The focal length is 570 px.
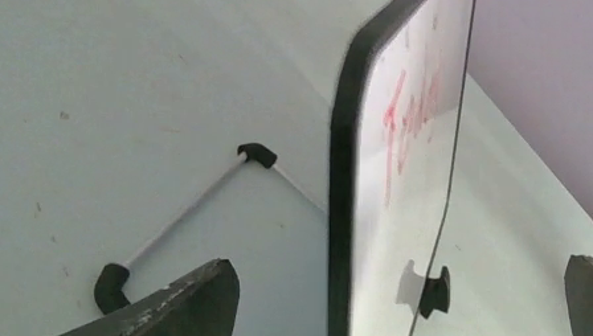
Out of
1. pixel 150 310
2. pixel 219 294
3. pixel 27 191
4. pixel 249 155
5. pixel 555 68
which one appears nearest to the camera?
pixel 150 310

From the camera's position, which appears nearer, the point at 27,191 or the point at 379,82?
the point at 379,82

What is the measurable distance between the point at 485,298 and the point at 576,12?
1.565 ft

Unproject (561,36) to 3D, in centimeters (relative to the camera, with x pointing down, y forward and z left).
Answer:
(-18.3, 73.8, -36.3)

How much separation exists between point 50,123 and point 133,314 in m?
0.210

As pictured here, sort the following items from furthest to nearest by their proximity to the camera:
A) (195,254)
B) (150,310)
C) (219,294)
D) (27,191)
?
(195,254)
(27,191)
(219,294)
(150,310)

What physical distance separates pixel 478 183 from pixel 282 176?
0.901 feet

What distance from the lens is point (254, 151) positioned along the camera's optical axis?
0.371 meters

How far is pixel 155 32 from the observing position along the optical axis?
387 mm

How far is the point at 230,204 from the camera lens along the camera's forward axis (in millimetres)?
334

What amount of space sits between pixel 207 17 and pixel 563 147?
57.7 centimetres

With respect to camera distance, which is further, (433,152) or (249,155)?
(249,155)

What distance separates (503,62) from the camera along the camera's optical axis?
786mm

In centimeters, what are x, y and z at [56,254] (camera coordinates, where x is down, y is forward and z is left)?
(3.6, 25.5, 9.7)

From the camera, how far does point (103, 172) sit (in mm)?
296

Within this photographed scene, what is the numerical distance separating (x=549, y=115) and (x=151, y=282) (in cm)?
67.7

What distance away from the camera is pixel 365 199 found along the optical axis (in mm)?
136

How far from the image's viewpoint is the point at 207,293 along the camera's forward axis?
0.130 m

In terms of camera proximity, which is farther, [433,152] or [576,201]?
[576,201]

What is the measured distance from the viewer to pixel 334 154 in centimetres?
11.8

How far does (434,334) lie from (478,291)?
89 mm

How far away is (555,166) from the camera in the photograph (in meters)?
0.799

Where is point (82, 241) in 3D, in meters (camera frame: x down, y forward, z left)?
(0.032, 0.266, 0.090)
